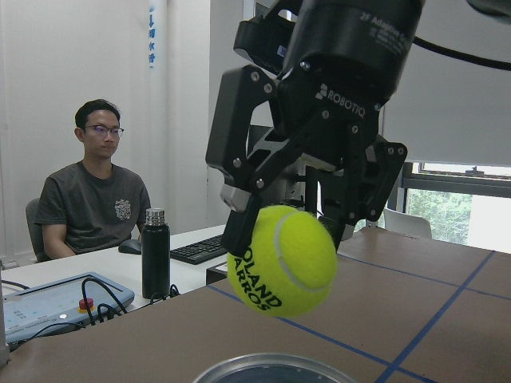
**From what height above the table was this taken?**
0.312 m

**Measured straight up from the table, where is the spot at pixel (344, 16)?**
0.378 m

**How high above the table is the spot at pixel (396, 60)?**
0.357 m

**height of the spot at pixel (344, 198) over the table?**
0.276 m

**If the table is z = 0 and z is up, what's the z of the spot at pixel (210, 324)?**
0.000 m

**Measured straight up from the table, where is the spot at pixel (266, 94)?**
0.334 m

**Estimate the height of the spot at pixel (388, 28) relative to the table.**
0.373 m

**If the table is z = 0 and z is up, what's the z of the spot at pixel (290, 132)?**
0.315 m

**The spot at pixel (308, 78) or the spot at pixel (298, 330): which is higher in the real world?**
the spot at pixel (308, 78)

